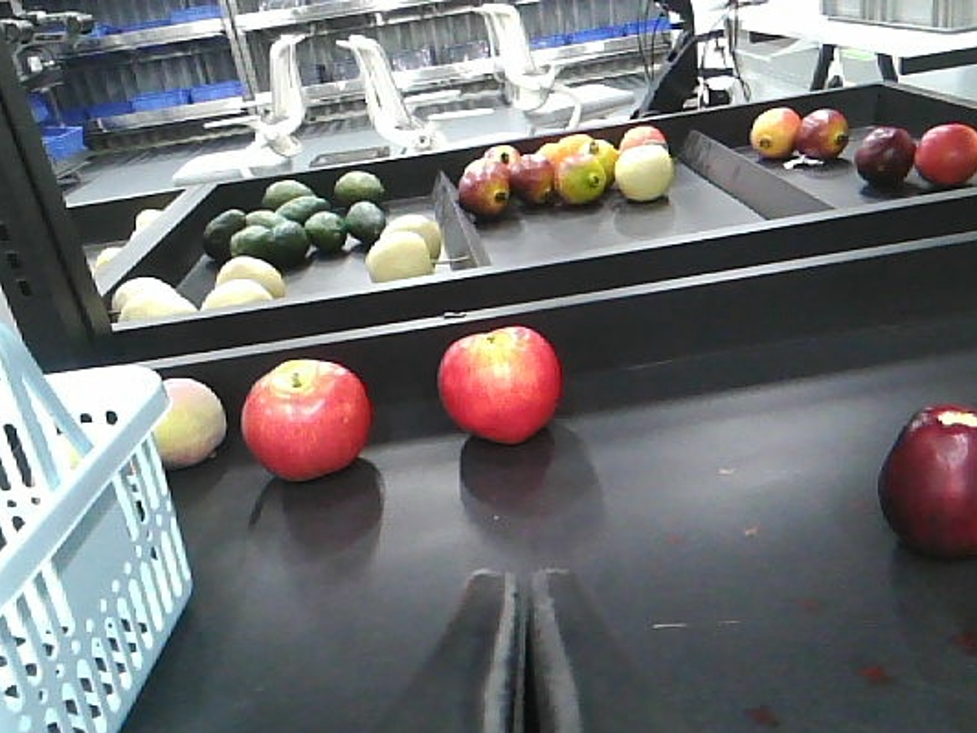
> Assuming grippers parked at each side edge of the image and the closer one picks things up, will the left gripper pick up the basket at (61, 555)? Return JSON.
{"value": "yes"}
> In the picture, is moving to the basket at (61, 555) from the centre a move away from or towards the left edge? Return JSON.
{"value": "towards"}
